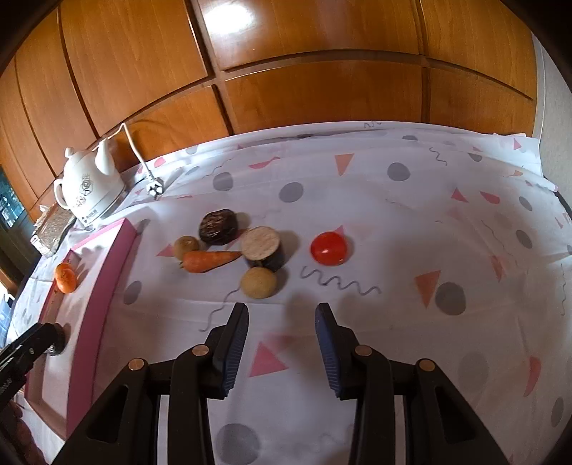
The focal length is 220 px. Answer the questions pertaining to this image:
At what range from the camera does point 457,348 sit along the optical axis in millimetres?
107

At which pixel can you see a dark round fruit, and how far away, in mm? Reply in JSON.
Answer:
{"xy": [218, 222], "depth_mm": 215}

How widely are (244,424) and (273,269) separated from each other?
0.406 feet

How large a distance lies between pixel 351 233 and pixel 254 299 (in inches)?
4.18

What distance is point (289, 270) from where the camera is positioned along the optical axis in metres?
0.186

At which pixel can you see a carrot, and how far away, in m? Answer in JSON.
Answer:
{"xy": [209, 261], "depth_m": 0.196}

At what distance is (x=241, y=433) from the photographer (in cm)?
10.1

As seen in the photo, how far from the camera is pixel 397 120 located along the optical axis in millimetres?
318

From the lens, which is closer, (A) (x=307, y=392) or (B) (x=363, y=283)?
(A) (x=307, y=392)

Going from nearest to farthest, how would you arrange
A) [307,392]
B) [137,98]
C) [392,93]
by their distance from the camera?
[307,392]
[392,93]
[137,98]

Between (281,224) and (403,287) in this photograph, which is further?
(281,224)

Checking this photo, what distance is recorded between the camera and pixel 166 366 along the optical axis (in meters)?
0.067

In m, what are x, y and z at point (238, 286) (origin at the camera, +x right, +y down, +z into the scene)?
(-0.036, 0.031, 0.184)

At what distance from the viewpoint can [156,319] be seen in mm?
170

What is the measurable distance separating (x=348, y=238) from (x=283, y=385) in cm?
13.6

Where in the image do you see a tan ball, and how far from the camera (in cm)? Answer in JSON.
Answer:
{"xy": [258, 283], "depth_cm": 16.3}

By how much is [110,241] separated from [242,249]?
256 millimetres

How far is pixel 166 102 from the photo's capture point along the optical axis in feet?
1.089

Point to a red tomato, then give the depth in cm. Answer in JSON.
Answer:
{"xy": [328, 249], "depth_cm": 17.1}

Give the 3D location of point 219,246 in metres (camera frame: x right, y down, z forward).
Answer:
(-0.064, -0.003, 0.221)

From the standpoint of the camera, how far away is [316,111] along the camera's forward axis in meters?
0.337
